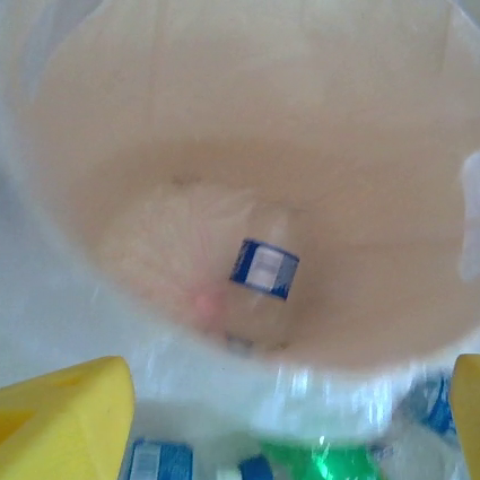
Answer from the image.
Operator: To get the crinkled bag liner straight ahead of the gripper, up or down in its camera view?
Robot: down
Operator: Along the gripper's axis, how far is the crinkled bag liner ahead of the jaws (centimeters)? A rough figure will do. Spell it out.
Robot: four centimetres
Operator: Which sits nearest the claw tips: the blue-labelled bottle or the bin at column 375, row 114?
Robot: the bin
